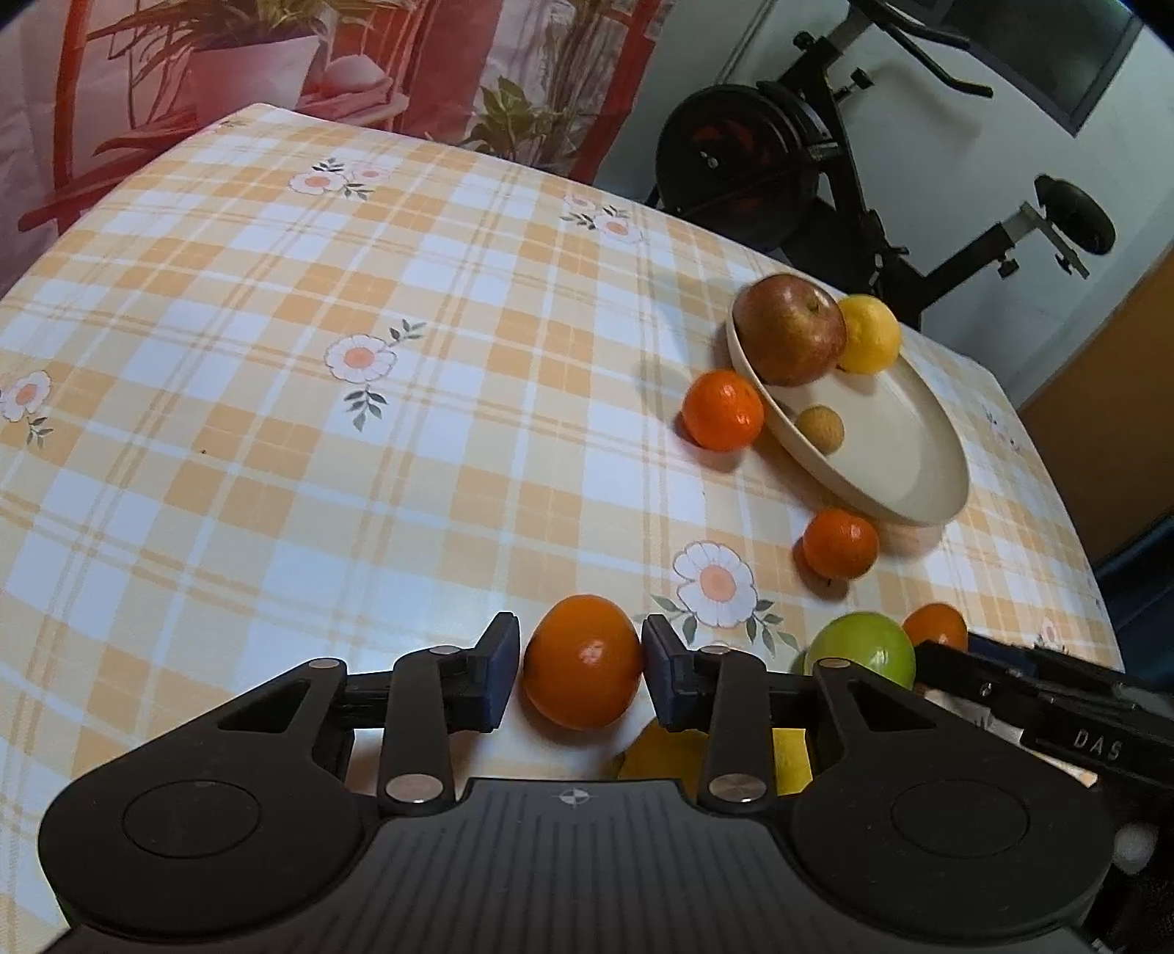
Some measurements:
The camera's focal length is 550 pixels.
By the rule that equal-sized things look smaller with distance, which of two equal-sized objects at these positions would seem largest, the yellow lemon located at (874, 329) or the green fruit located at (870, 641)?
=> the green fruit
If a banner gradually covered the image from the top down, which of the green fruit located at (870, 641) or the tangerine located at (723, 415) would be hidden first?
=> the tangerine
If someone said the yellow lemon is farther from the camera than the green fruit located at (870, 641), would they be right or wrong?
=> right
